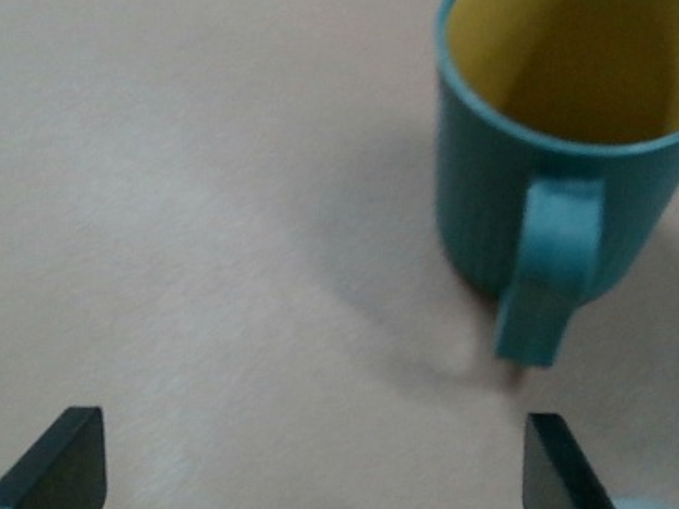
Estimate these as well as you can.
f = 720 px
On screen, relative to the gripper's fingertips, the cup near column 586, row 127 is higher.
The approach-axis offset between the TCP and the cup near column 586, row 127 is 108 millimetres.
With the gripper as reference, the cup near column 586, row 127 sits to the right.
